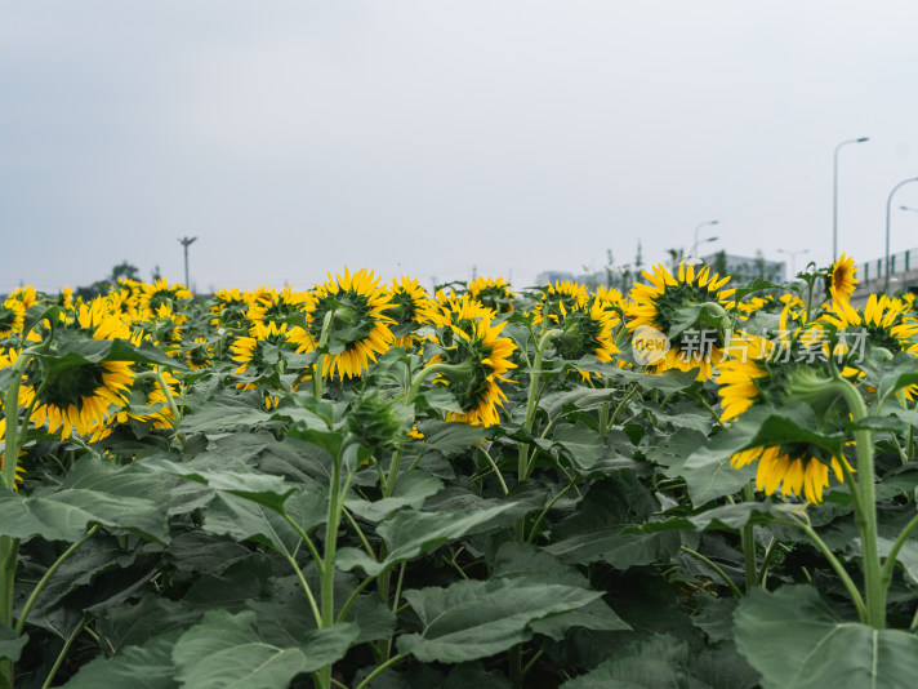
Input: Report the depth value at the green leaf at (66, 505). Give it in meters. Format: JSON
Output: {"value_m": 1.212}
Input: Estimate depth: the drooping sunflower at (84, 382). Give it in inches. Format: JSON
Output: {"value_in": 59.9}
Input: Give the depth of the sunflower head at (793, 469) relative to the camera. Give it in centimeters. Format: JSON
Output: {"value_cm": 116.3}
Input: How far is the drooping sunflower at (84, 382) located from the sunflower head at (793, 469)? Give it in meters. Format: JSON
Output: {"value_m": 0.995}
